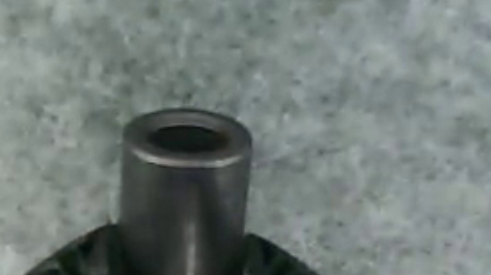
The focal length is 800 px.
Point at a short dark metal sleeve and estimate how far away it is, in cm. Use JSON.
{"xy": [186, 166], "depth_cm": 10.9}
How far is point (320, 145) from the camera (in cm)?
13.6
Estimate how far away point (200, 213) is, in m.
0.11
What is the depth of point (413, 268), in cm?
14.1
